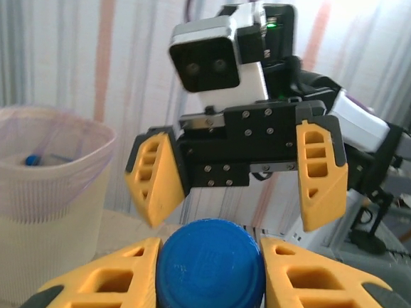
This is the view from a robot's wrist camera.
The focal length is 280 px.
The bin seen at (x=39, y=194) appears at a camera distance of 40 cm.
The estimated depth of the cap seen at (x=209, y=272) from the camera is 8 cm.
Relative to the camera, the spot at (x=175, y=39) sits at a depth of 17 cm.
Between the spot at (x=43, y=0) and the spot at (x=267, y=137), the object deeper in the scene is the spot at (x=43, y=0).
